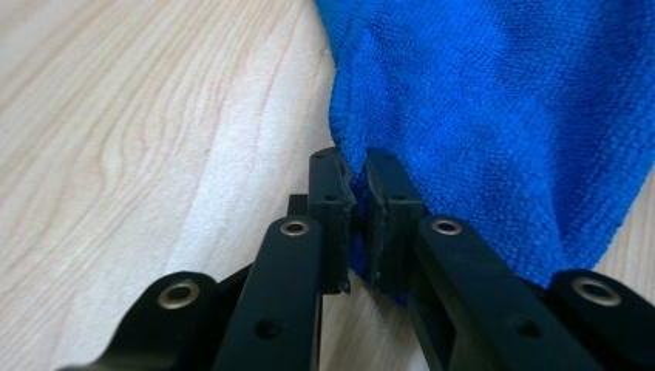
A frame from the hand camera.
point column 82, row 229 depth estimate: 10.9 centimetres
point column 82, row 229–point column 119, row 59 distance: 7.3 centimetres
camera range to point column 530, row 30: 13.4 centimetres
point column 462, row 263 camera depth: 6.4 centimetres
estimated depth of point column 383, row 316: 10.0 centimetres
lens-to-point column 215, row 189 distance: 11.6 centimetres
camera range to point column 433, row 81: 12.4 centimetres
